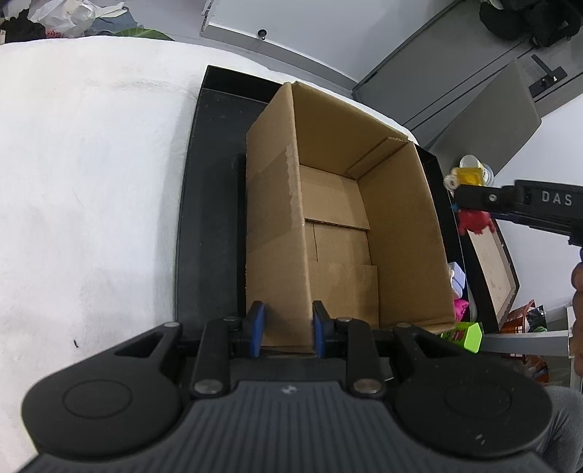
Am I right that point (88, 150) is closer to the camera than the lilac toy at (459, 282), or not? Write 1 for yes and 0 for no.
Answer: 1
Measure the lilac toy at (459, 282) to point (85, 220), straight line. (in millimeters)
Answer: Estimated: 453 millimeters.
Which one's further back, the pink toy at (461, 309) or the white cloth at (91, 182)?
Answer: The pink toy is the farther one.
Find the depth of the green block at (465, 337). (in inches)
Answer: It's 12.0 inches away.
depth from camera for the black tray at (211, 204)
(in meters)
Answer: It's 0.235 meters away.
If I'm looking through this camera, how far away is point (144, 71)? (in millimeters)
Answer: 237 millimeters from the camera.
